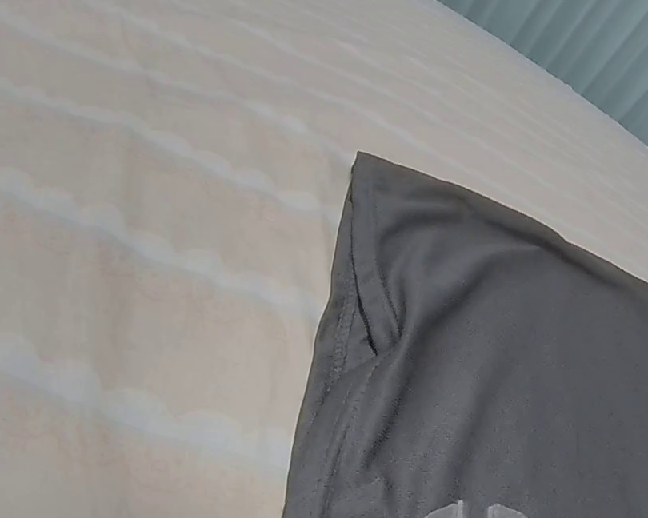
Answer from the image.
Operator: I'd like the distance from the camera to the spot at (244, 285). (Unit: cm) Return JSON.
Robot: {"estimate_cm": 21.5}
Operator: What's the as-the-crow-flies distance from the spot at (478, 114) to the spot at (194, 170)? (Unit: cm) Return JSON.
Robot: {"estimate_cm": 41.1}
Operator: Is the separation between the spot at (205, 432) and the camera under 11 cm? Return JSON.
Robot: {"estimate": false}
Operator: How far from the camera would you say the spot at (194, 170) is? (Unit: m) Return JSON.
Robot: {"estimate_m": 0.259}
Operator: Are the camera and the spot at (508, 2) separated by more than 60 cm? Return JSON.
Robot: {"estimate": true}
